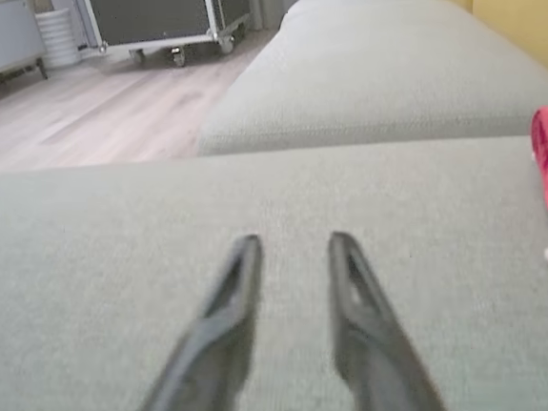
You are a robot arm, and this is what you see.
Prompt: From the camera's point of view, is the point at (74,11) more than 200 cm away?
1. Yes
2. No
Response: 1.

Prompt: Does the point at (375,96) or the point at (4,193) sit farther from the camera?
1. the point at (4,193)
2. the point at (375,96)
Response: 2.

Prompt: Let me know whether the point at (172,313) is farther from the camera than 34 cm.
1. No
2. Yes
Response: 1.

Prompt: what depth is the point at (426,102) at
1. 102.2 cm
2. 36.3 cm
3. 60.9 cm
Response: 3.

